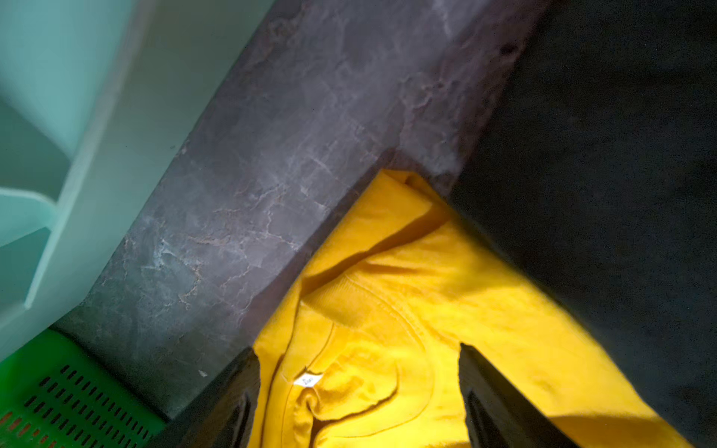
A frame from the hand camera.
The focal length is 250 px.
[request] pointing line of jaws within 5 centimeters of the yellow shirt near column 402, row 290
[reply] yes
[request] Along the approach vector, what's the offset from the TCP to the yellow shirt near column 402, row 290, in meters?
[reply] 0.021 meters from the fingertips.
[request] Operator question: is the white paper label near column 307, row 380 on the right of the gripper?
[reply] no
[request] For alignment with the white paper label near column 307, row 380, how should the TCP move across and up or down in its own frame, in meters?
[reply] Go 0.029 meters left and 0.061 meters down.
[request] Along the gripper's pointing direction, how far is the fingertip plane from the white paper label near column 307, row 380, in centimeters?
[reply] About 3.3 centimeters.
